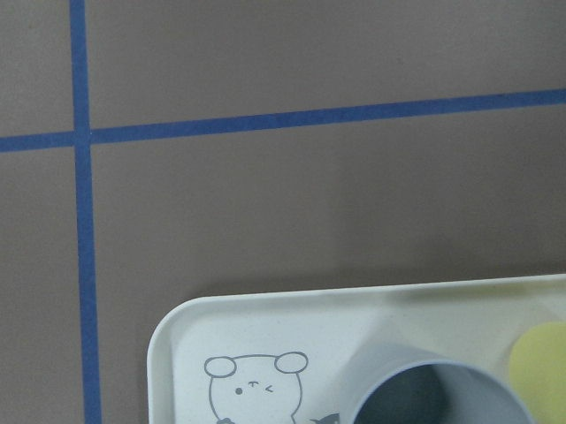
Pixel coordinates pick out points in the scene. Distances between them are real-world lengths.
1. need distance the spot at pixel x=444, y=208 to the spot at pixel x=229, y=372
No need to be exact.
0.16 m
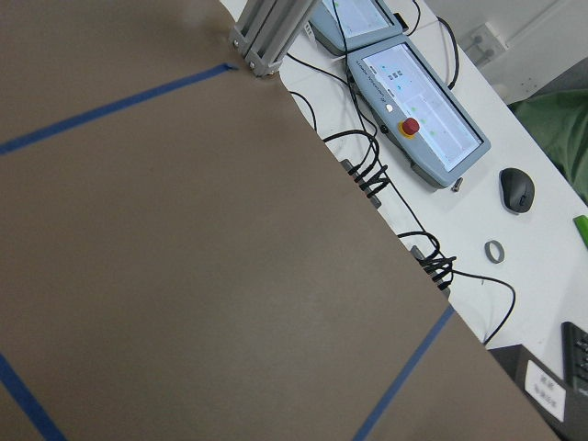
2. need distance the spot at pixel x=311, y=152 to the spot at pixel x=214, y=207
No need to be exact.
0.16 m
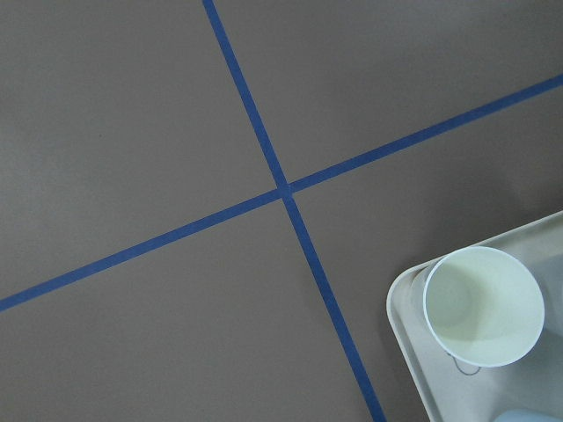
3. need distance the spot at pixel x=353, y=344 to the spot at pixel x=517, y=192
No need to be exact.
0.19 m
